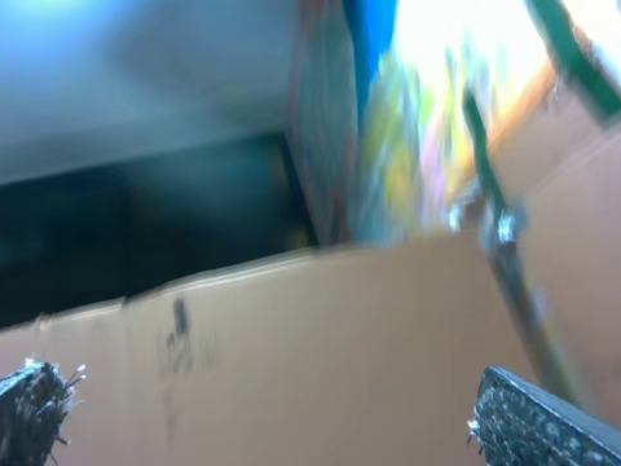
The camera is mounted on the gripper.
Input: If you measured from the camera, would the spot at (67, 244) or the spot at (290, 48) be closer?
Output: The spot at (290, 48)
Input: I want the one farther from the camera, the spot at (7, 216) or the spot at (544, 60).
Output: The spot at (7, 216)
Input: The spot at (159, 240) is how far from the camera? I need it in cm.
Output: About 275 cm
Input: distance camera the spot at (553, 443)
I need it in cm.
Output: About 7 cm
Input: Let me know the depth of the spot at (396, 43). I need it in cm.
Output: About 114 cm
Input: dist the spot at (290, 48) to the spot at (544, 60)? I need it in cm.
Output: About 185 cm
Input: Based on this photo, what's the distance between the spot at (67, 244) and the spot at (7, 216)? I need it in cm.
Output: About 50 cm
